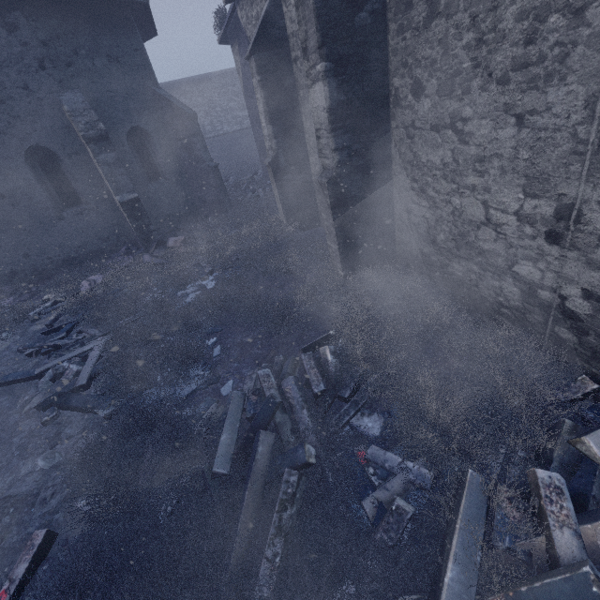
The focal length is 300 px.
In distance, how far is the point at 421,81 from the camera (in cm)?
403

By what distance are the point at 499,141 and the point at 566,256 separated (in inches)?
56.5

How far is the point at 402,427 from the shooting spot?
338cm

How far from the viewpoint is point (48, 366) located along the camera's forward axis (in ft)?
19.5

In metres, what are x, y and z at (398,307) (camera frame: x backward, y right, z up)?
(-5.27, 1.74, -0.12)

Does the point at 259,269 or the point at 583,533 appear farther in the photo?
the point at 259,269

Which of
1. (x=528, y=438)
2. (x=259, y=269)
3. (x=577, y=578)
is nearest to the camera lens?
(x=577, y=578)

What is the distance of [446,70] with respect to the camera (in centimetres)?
362

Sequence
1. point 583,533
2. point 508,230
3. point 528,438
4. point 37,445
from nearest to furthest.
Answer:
point 583,533 < point 528,438 < point 508,230 < point 37,445

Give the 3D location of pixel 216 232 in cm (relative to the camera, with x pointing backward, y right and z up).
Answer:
(-1060, -297, 237)

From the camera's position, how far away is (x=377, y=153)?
5094 millimetres

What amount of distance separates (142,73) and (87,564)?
13.3 m

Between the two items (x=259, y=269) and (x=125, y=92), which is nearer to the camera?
(x=259, y=269)

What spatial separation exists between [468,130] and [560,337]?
2.66 m

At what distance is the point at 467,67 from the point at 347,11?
1.90 m

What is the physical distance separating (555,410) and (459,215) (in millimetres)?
2613

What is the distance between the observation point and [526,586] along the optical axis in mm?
1947

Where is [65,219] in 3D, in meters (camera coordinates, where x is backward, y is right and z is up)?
(-10.11, -7.91, 2.70)

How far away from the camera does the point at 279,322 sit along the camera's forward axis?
18.1 feet

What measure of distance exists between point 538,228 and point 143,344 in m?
6.63

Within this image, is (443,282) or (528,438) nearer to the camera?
(528,438)

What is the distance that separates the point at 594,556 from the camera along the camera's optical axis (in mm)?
2105

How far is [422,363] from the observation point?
4.18m
